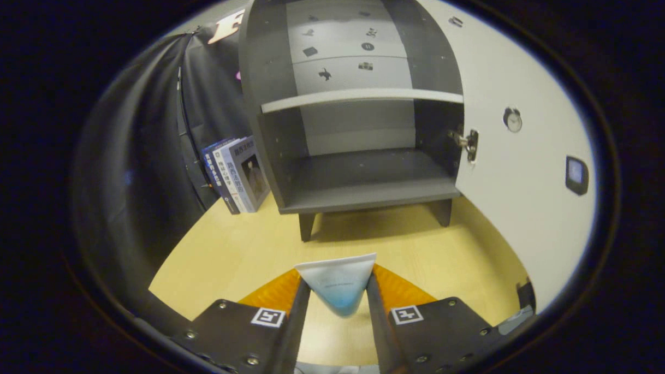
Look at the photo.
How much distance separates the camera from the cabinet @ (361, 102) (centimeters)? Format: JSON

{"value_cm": 23.7}

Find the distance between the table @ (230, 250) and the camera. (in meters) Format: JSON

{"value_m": 0.227}

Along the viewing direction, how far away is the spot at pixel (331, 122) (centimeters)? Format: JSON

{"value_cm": 25.8}

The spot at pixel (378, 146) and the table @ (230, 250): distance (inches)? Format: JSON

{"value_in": 11.8}

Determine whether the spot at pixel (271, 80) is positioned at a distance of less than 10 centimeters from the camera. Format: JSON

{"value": false}

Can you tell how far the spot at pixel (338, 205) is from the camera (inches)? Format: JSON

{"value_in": 6.7}

